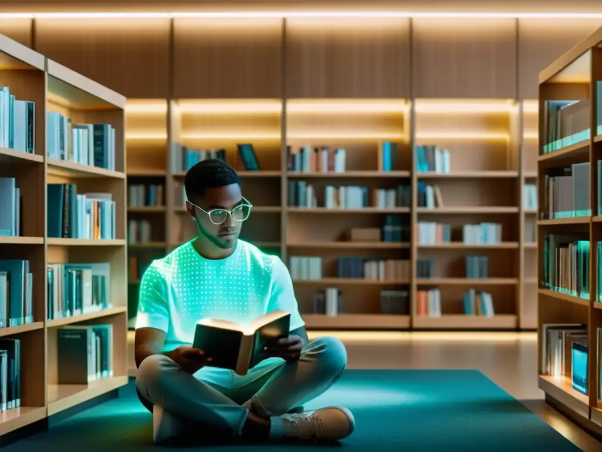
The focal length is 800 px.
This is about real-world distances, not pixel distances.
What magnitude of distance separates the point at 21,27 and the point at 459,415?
5915 mm

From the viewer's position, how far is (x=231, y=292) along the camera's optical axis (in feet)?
10.2

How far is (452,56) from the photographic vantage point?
745 centimetres

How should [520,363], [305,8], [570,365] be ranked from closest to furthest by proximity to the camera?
[570,365], [520,363], [305,8]

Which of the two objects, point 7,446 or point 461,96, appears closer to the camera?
point 7,446

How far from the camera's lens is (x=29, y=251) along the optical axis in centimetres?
333

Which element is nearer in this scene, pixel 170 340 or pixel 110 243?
pixel 170 340

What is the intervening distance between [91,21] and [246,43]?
4.85ft

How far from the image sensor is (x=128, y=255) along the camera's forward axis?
7562 mm

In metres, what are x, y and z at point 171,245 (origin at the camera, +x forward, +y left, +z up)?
(7.41, 1.20, -0.18)

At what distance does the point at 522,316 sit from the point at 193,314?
5004 millimetres

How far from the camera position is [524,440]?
119 inches

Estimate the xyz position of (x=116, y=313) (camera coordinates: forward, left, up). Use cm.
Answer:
(424, 98, -47)

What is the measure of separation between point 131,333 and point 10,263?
4.27 metres

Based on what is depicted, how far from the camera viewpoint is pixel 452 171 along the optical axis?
24.5 feet

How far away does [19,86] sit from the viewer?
3.37 metres

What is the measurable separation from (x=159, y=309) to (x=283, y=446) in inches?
26.8

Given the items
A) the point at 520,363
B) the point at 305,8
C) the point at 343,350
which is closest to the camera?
the point at 343,350

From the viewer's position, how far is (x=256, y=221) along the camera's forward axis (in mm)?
7840

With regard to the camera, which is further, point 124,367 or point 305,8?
point 305,8

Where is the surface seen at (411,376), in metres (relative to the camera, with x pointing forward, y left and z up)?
(4.78, -0.66, -0.90)

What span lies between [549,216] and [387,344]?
8.96ft

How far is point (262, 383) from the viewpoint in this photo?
120 inches
